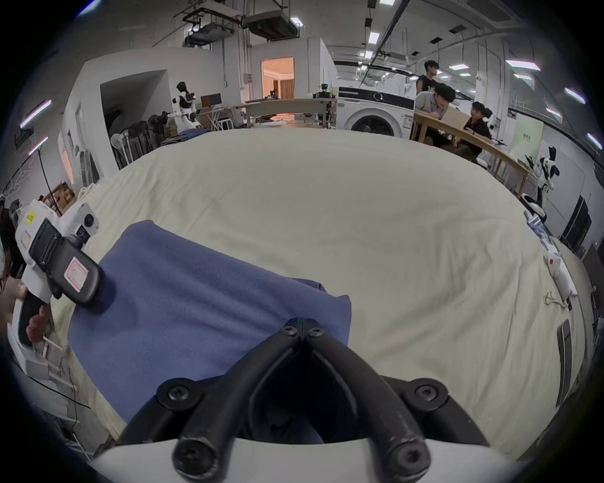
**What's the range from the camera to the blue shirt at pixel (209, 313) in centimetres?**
The camera sees the blue shirt at pixel (209, 313) at a depth of 16.5 centimetres.

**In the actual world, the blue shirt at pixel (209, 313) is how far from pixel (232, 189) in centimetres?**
Going straight from the blue shirt at pixel (209, 313) to pixel (232, 189) covers 18.9 centimetres.

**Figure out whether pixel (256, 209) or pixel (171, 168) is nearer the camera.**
For pixel (171, 168) versus pixel (256, 209), closer to the camera is pixel (256, 209).

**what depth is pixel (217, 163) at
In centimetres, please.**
Measured from the camera, pixel (217, 163) is 37.2 centimetres away.

